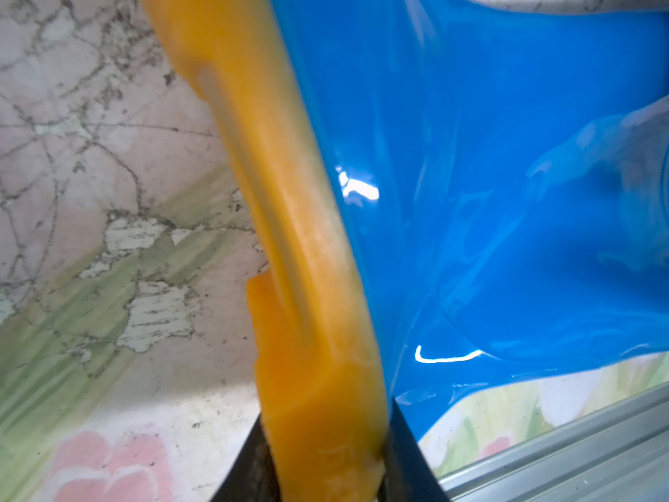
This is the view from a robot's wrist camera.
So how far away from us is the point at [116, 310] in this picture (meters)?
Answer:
0.103 m
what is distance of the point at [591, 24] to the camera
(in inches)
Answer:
4.3 in
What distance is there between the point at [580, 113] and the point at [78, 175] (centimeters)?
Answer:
18.5 cm
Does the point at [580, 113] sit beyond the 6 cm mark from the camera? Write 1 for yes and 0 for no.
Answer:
1
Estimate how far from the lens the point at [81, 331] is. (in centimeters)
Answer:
10.1 cm
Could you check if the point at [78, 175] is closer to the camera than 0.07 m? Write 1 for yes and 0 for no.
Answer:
0
